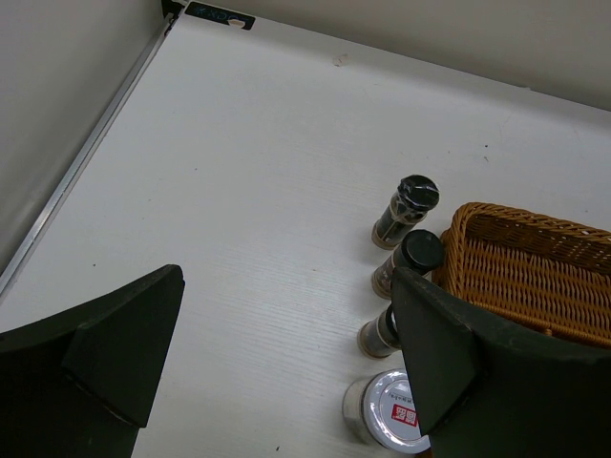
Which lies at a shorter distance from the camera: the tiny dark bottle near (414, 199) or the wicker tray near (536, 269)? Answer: The tiny dark bottle.
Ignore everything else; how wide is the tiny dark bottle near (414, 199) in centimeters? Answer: Approximately 3.5 centimetres.
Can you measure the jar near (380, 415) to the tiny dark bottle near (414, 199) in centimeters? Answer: Approximately 19.4 centimetres.
